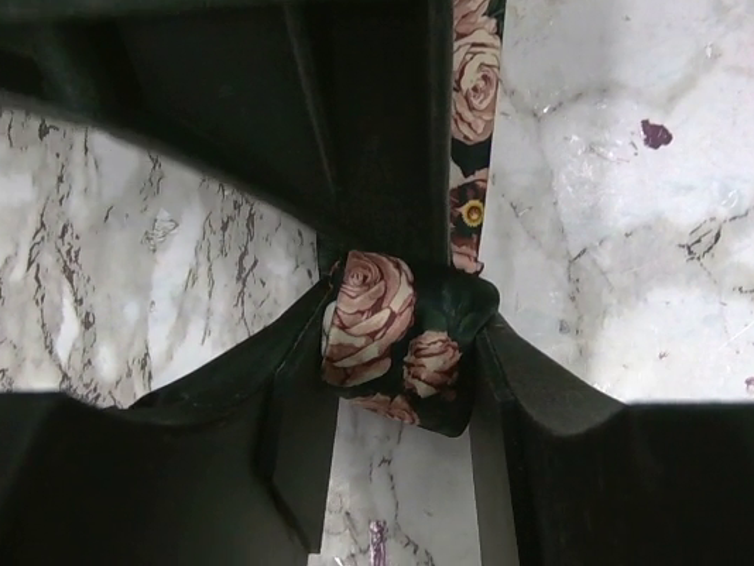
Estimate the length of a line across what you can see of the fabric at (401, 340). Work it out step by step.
Real size ~ 3.5 cm
Edge pixels: (382, 414), (420, 267)
Apparent size = sqrt((420 - 382)**2 + (414 - 267)**2) = 152 px
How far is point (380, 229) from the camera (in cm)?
12.0
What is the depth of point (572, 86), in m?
0.157
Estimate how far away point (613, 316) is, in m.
0.156
